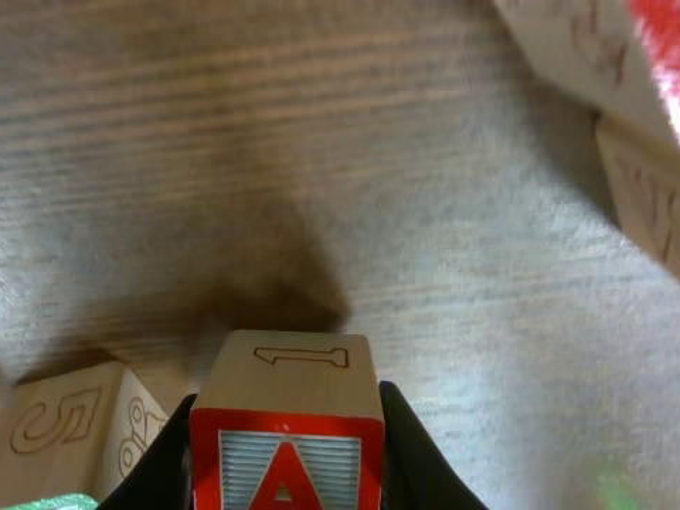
Vertically, in the tool's frame, how far is it from the tool tip's line to the block at <286, 411>? In centimeters, please. Answer: up 1.9 centimeters
which way to nudge the arm for the cube at <82, 420>, left or right Answer: left
Which side of the fingers is the block at <286, 411> on, and how far over? In centimeters, please. Answer: right 0.2 centimeters
